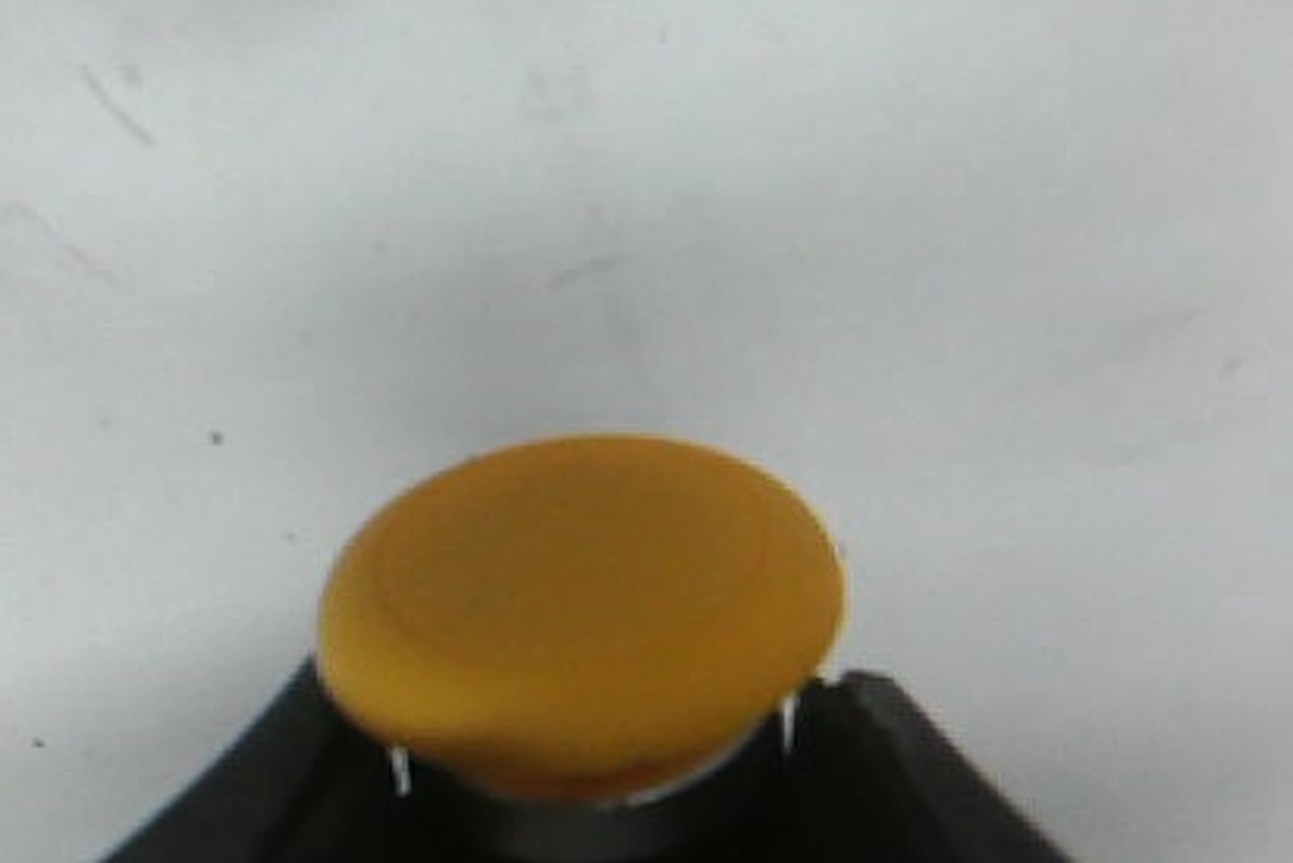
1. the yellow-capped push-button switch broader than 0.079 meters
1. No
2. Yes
1
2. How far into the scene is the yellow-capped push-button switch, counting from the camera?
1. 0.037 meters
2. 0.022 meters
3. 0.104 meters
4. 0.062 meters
3
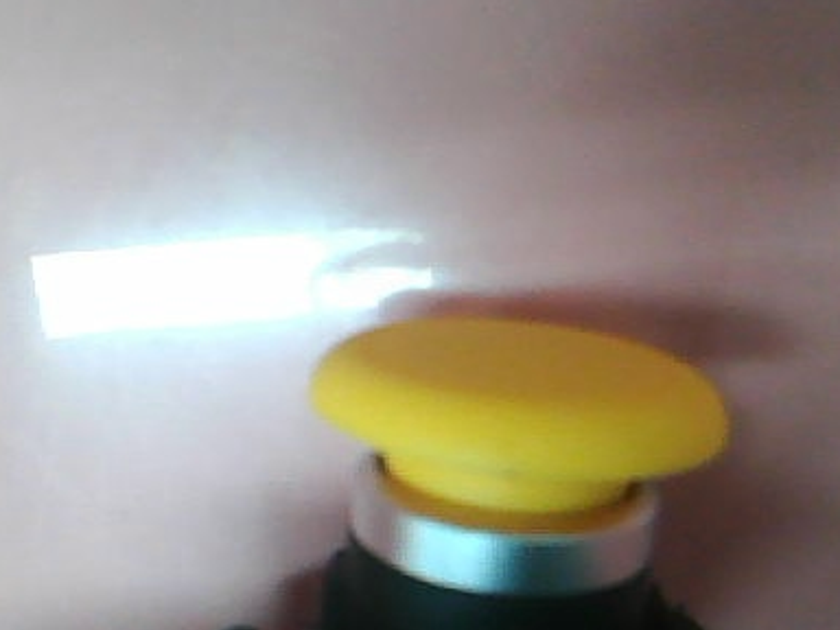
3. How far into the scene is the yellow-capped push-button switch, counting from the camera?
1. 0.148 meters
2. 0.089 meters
2
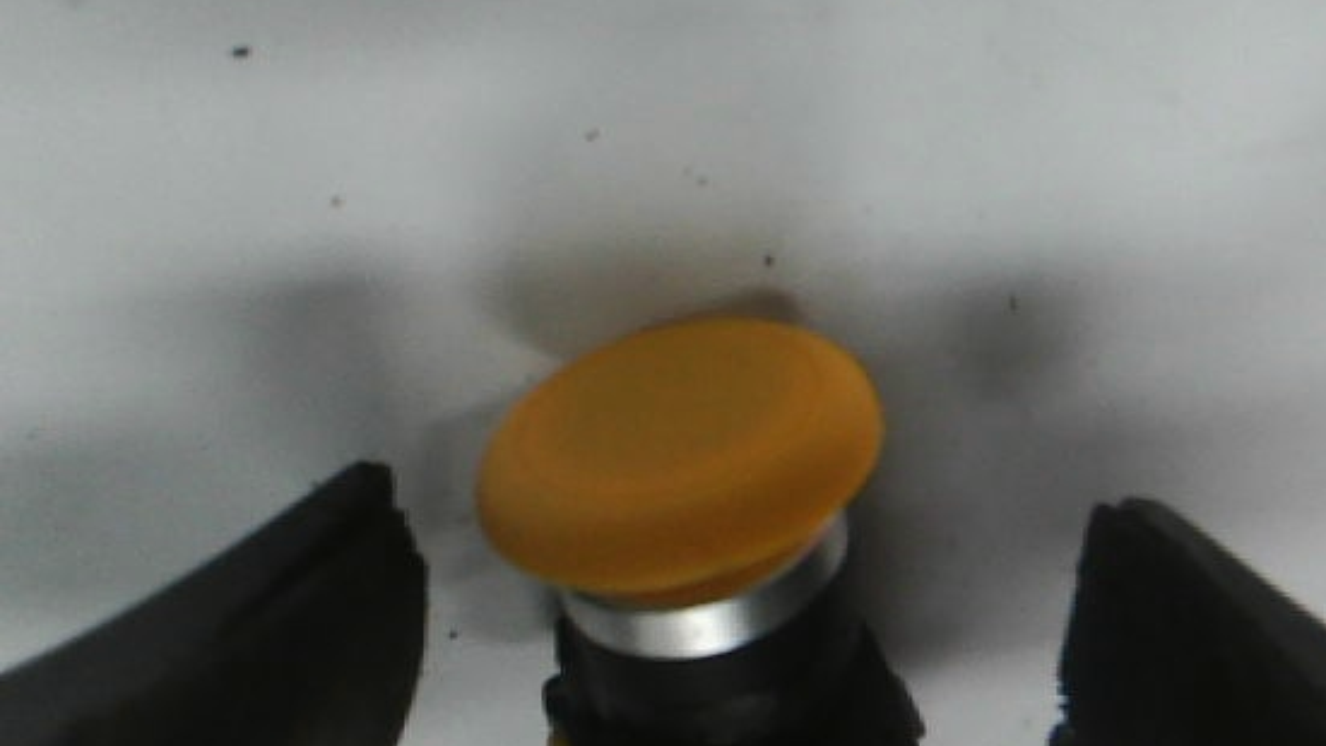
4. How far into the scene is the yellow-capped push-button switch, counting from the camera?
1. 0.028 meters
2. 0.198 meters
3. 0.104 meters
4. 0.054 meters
3
